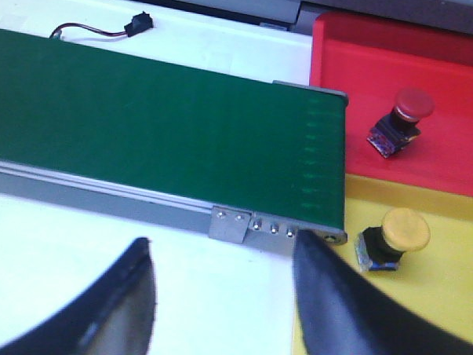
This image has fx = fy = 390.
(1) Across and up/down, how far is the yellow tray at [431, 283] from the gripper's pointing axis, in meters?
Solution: 0.195 m right, then 0.169 m down
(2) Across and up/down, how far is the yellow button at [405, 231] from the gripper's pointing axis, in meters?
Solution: 0.146 m right, then 0.095 m down
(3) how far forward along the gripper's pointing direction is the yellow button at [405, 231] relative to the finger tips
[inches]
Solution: 6.9 in
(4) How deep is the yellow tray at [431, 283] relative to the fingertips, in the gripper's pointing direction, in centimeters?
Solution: 20.6 cm
